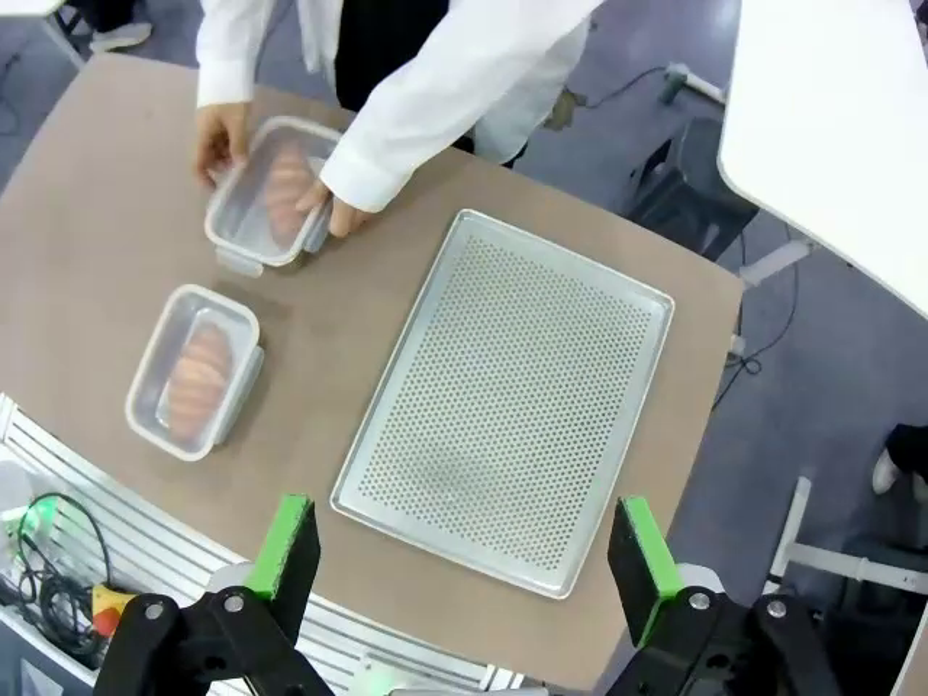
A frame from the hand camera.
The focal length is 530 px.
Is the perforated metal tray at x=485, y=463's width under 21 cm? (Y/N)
N
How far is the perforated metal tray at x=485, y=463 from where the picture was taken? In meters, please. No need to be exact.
0.61 m
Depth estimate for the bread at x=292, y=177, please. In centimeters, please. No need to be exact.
63 cm
